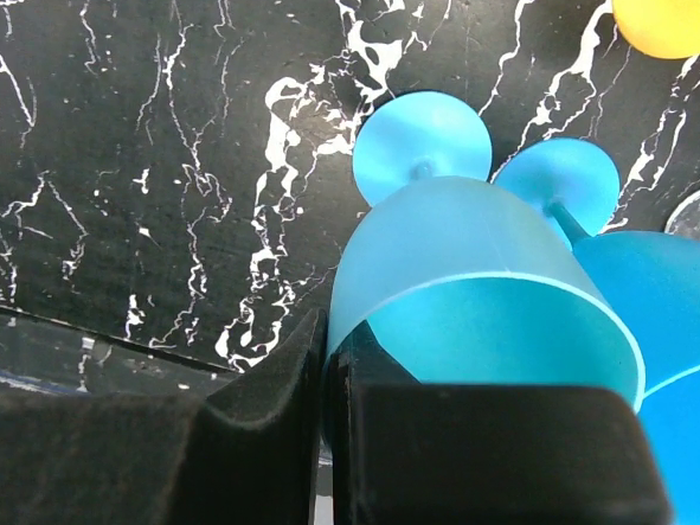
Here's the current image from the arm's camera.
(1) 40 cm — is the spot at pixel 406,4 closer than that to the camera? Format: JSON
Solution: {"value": true}
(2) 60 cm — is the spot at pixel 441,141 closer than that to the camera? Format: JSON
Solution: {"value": true}
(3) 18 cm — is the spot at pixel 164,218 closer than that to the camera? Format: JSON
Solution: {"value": false}
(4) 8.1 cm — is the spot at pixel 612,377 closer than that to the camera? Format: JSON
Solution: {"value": false}
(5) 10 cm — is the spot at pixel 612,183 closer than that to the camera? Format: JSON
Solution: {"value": false}
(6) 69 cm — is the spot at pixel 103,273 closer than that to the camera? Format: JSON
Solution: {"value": true}
